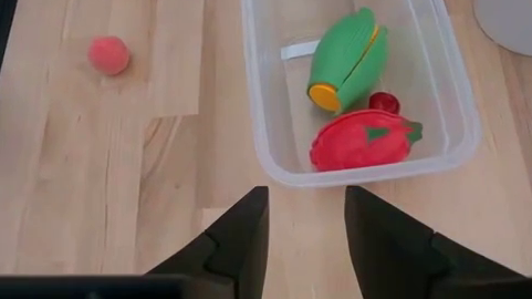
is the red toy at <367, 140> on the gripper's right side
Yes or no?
yes
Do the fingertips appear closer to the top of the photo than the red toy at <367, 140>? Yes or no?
no
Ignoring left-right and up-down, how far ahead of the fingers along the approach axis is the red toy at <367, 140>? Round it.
approximately 12cm
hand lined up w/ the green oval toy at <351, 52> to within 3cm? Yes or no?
no
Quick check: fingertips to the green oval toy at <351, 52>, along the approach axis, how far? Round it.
approximately 16cm
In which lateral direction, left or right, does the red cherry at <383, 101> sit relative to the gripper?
right
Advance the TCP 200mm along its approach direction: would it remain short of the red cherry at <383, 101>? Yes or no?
no
